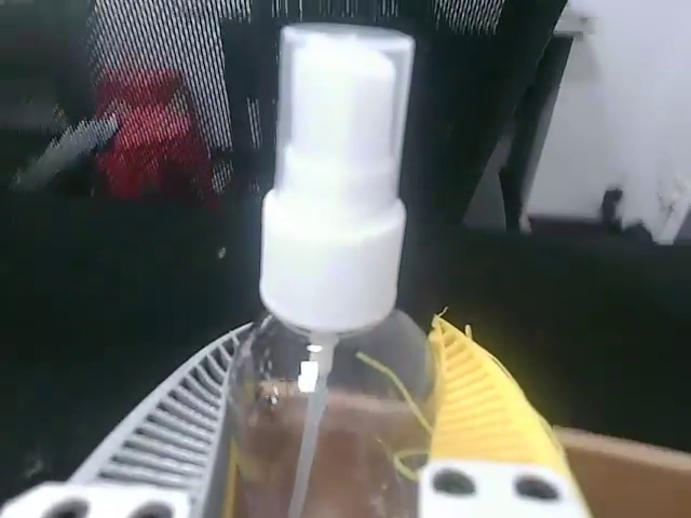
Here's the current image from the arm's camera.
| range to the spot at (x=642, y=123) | 1276 mm |
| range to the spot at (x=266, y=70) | 305 mm |
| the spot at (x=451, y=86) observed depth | 295 mm |
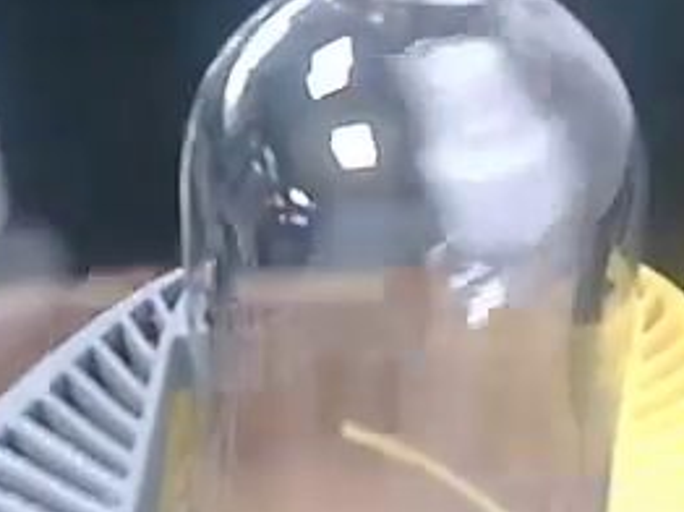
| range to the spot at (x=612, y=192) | 105 mm |
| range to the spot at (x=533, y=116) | 101 mm |
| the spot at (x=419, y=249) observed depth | 101 mm |
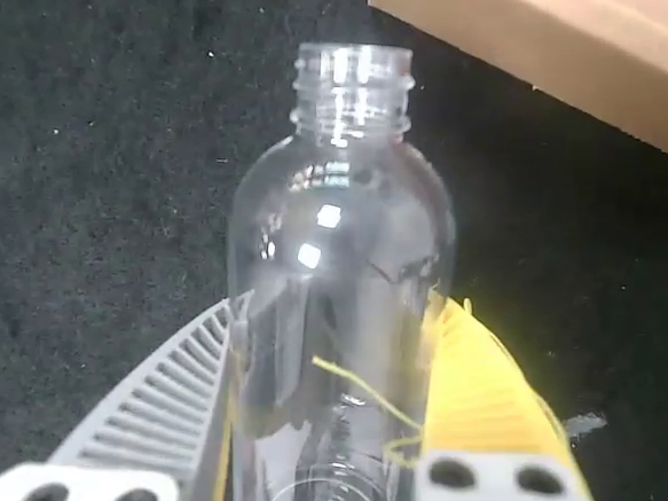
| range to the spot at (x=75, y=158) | 155 mm |
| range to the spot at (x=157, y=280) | 159 mm |
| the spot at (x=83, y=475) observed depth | 94 mm |
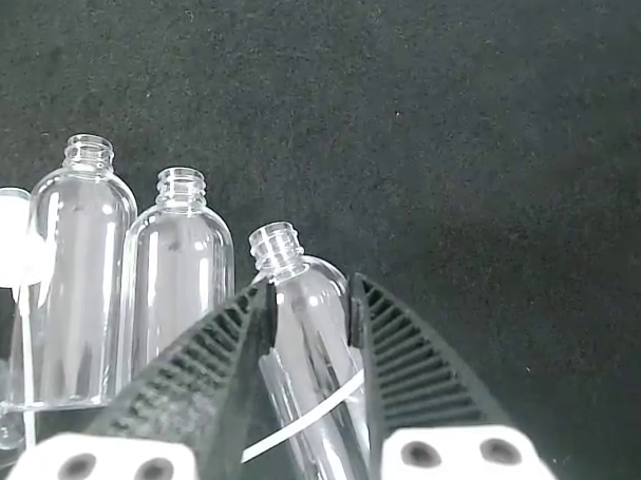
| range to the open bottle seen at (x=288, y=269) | 166 mm |
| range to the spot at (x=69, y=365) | 166 mm |
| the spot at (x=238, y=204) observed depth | 205 mm |
